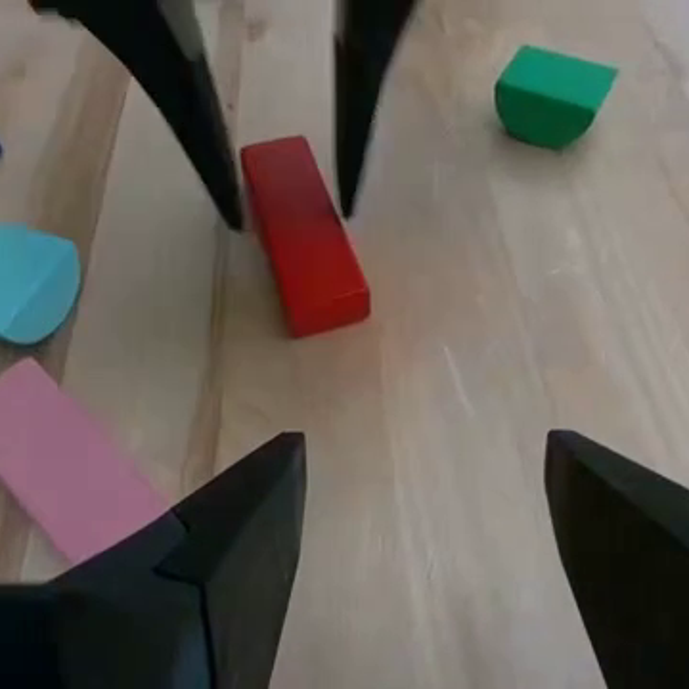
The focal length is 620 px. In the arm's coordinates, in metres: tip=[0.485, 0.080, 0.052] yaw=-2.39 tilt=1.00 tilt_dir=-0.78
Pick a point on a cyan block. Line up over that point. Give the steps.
Cyan block: at (8, 293)
Where the gripper would land: (421, 550)
Offset right in the image ≈ -0.115 m
Offset up in the image ≈ 0.065 m
Image right, in the arm's axes = (cos(yaw), sin(yaw)) = (cos(-2.39), sin(-2.39)) = (-0.731, -0.683)
Image up, in the arm's axes = (-sin(yaw), cos(yaw)) = (0.683, -0.731)
Move = offset right * image right + offset up * image up = -0.115 * (-0.731, -0.683) + 0.065 * (0.683, -0.731) = (0.128, 0.031) m
New position = tip + move = (0.485, 0.080) + (0.128, 0.031) = (0.613, 0.111) m
Distance to move = sqrt(0.128^2 + 0.031^2) = 0.132 m
Lined up to begin with (within 0.02 m)? 0.132 >= 0.02, so no
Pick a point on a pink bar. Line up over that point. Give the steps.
Pink bar: at (81, 488)
Where the gripper would land: (421, 550)
Offset right in the image ≈ -0.081 m
Offset up in the image ≈ 0.009 m
Image right, in the arm's axes = (cos(yaw), sin(yaw)) = (cos(-2.39), sin(-2.39)) = (-0.731, -0.683)
Image up, in the arm's axes = (-sin(yaw), cos(yaw)) = (0.683, -0.731)
Move = offset right * image right + offset up * image up = -0.081 * (-0.731, -0.683) + 0.009 * (0.683, -0.731) = (0.065, 0.049) m
New position = tip + move = (0.485, 0.080) + (0.065, 0.049) = (0.550, 0.129) m
Distance to move = sqrt(0.065^2 + 0.049^2) = 0.081 m
Lined up to begin with (within 0.02 m)? 0.081 >= 0.02, so no
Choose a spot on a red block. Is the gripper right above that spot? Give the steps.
Red block: at (318, 276)
Where the gripper would land: (421, 550)
Offset right in the image ≈ -0.027 m
Offset up in the image ≈ 0.075 m
Image right, in the arm's axes = (cos(yaw), sin(yaw)) = (cos(-2.39), sin(-2.39)) = (-0.731, -0.683)
Image up, in the arm's axes = (-sin(yaw), cos(yaw)) = (0.683, -0.731)
Move = offset right * image right + offset up * image up = -0.027 * (-0.731, -0.683) + 0.075 * (0.683, -0.731) = (0.071, -0.036) m
New position = tip + move = (0.485, 0.080) + (0.071, -0.036) = (0.556, 0.044) m
Distance to move = sqrt(0.071^2 + (-0.036)^2) = 0.080 m
Lined up (within 0.02 m)? 0.080 >= 0.02, so no
